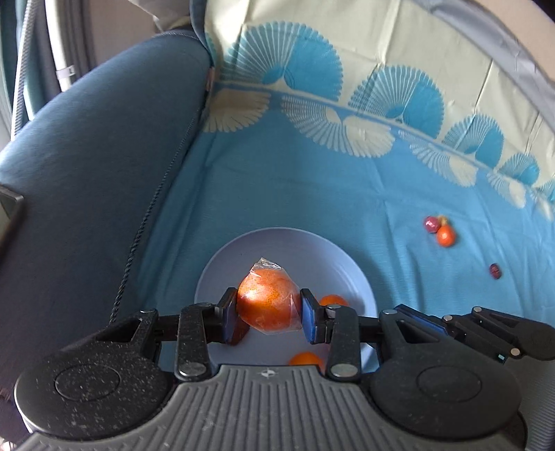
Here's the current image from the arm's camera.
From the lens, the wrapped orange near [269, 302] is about 12.5 centimetres away.
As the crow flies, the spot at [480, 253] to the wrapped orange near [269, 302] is 47.5 centimetres.
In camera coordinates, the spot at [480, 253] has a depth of 37.4 centimetres.
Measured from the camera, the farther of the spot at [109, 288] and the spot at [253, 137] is the spot at [253, 137].
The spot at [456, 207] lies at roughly 43.5 centimetres from the camera.
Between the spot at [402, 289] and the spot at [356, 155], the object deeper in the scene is the spot at [356, 155].
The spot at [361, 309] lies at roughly 27.1 centimetres from the camera.
